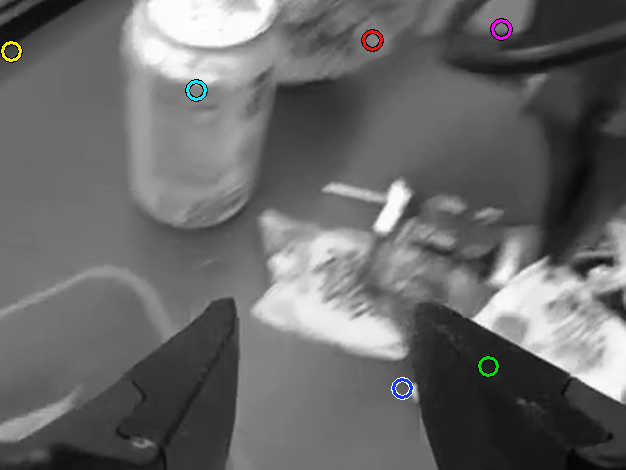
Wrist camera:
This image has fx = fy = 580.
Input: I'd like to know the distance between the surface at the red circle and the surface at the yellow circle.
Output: About 230 millimeters.
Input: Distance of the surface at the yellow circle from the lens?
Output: Roughly 355 millimeters.
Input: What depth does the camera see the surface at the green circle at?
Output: 80 millimeters or so.
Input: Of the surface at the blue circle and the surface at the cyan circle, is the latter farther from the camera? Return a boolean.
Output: False
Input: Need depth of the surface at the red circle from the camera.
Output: The depth is 317 millimeters.
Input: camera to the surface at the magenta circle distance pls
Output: 463 millimeters from the camera.
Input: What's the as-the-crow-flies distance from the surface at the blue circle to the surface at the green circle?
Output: Close to 222 millimeters.
